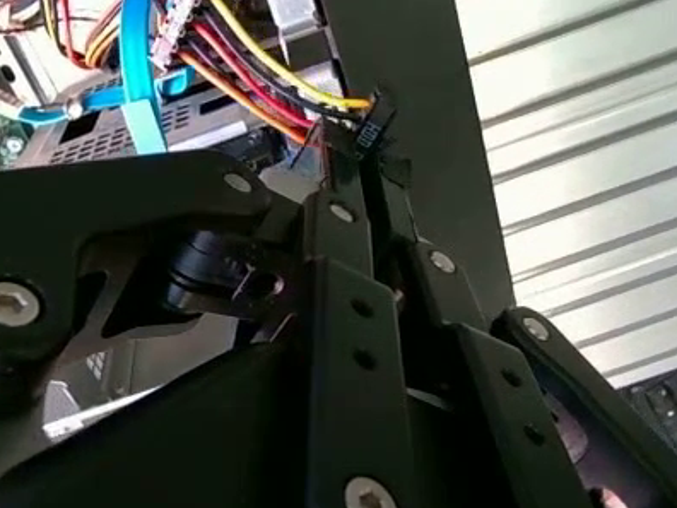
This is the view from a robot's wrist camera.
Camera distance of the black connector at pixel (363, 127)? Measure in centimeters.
Close to 15.8 centimeters.
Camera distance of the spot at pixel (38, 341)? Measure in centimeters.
Close to 6.7 centimeters.
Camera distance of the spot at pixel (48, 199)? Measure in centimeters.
Close to 8.5 centimeters.
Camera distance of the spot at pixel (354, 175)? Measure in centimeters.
Close to 14.0 centimeters.
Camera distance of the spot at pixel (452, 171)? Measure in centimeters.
Close to 21.6 centimeters.
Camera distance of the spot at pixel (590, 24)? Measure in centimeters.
Close to 38.4 centimeters.
